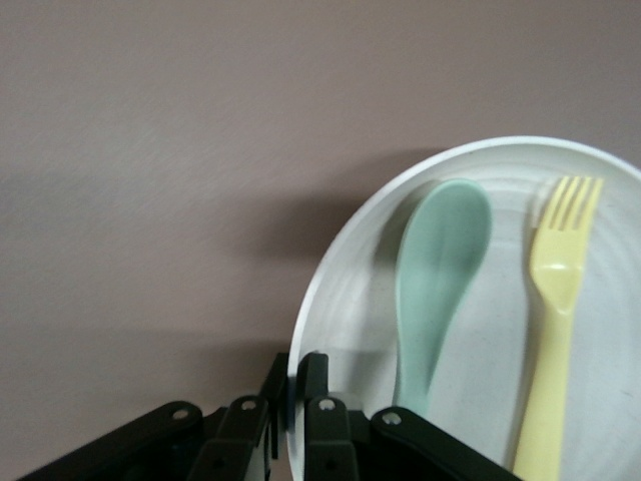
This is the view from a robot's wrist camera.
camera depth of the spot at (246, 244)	0.178 m
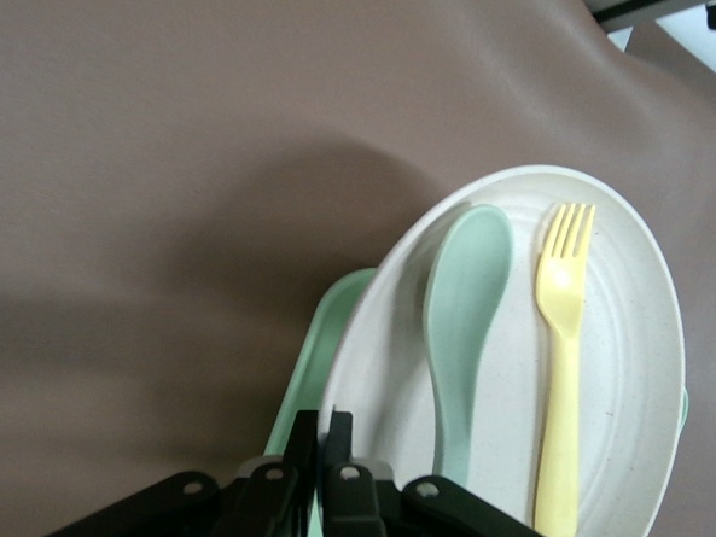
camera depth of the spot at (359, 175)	0.248 m
